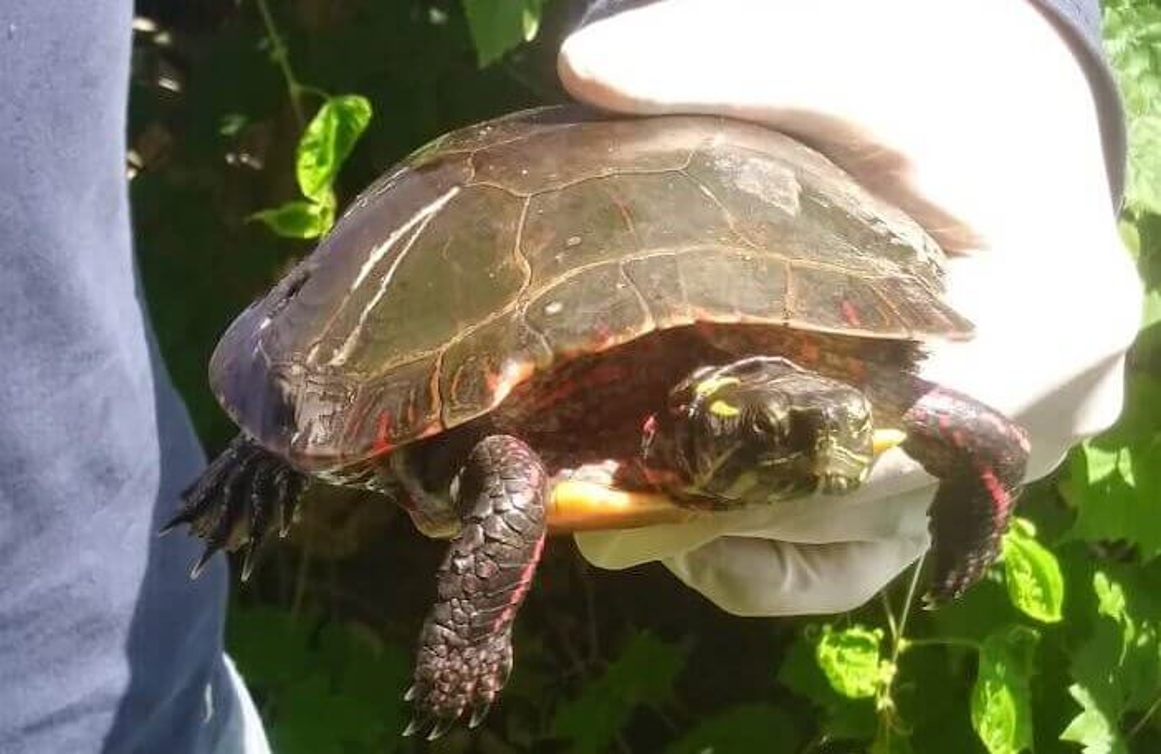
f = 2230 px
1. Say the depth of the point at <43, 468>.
approx. 36.7cm
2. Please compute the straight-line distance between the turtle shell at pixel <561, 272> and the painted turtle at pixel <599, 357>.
approx. 1.8cm
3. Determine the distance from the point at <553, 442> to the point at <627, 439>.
approx. 1.3cm
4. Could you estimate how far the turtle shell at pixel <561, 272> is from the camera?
approx. 36.3cm
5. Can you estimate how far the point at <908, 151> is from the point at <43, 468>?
approx. 15.9cm
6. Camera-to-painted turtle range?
approx. 37.3cm
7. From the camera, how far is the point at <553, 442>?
approx. 38.1cm
